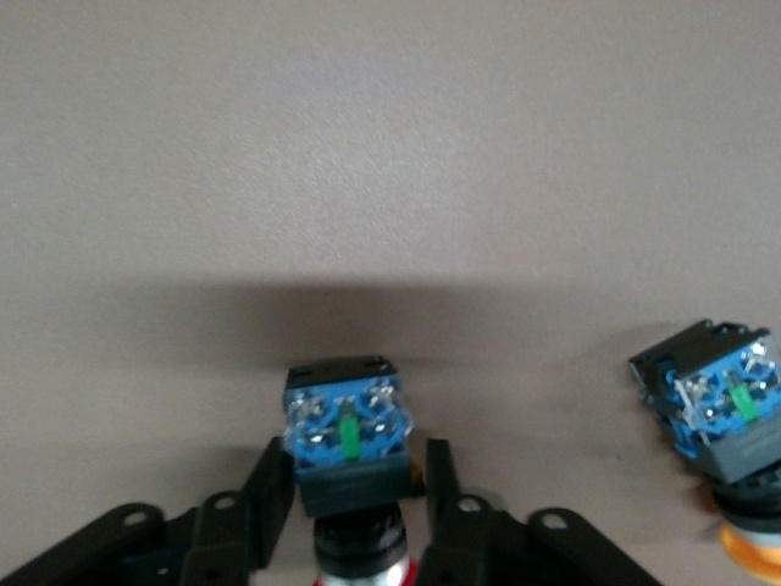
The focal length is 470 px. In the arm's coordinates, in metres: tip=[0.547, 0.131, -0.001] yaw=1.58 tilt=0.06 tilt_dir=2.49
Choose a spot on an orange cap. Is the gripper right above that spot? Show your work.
Orange cap: at (753, 556)
Going straight down, the gripper lands at: (362, 466)
Error right in the image ≈ 0.131 m
Error up in the image ≈ -0.029 m
Image right, in the arm's axes = (cos(yaw), sin(yaw)) = (cos(1.58), sin(1.58)) = (-0.009, 1.000)
Image up, in the arm's axes = (-sin(yaw), cos(yaw)) = (-1.000, -0.009)
Move = error right · image right + error up · image up = 0.131 · (-0.009, 1.000) + (-0.029) · (-1.000, -0.009) = (0.028, 0.131) m
New position = tip + move = (0.547, 0.131) + (0.028, 0.131) = (0.575, 0.262) m
Length of the move = √(0.028² + 0.131²) = 0.134 m
Lined up (within 0.02 m)? 0.134 ≥ 0.02, so no
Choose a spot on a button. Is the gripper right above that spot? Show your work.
Button: at (347, 446)
Going straight down, the gripper lands at: (362, 466)
Error right in the image ≈ -0.003 m
Error up in the image ≈ 0.019 m
Image right, in the arm's axes = (cos(yaw), sin(yaw)) = (cos(1.58), sin(1.58)) = (-0.009, 1.000)
Image up, in the arm's axes = (-sin(yaw), cos(yaw)) = (-1.000, -0.009)
Move = error right · image right + error up · image up = -0.003 · (-0.009, 1.000) + 0.019 · (-1.000, -0.009) = (-0.019, -0.003) m
New position = tip + move = (0.547, 0.131) + (-0.019, -0.003) = (0.528, 0.128) m
Length of the move = √((-0.019)² + (-0.003)²) = 0.019 m
Lined up (within 0.02 m)? 0.019 < 0.02, so yes
